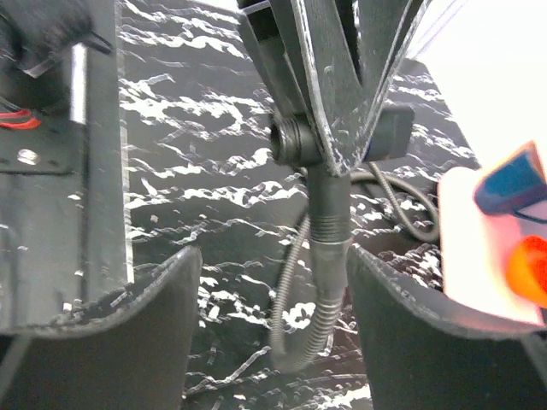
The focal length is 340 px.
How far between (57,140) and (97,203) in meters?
0.078

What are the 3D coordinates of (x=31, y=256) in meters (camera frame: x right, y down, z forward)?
(-0.222, 0.043, 0.299)

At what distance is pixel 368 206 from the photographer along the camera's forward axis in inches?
20.17

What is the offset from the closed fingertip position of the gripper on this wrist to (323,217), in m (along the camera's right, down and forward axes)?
(0.023, -0.015, 0.003)

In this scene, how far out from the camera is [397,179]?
0.557 meters

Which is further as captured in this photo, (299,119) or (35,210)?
(35,210)

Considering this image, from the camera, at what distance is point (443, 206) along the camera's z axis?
56.3 cm

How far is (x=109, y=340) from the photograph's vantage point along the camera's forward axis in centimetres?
6.8

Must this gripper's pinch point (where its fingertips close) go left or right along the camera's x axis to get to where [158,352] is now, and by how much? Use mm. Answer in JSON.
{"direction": "left", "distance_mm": 32}

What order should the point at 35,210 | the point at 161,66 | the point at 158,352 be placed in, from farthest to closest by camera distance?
the point at 161,66
the point at 35,210
the point at 158,352

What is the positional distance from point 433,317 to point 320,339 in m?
0.116

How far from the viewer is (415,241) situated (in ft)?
1.709

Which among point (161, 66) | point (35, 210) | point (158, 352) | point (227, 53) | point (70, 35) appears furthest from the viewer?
point (227, 53)

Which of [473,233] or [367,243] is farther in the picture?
[473,233]

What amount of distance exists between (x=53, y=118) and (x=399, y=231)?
0.478m

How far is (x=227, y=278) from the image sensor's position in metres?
0.367

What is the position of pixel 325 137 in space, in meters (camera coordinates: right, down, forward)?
(0.019, -0.028, 0.130)

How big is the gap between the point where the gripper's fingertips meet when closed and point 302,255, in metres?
0.277

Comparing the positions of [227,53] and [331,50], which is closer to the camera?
[331,50]

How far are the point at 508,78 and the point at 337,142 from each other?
0.730 m

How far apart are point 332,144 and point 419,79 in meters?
0.774

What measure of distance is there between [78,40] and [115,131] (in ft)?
0.373

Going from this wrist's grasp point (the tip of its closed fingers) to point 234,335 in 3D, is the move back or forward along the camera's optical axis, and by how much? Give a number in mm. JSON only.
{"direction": "forward", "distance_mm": 193}

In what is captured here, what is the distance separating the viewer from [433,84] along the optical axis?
2.624 feet

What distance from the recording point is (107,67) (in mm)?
432

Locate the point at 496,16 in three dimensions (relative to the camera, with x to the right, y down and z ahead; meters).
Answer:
(0.450, -0.394, 0.679)

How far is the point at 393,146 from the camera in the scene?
0.490 ft
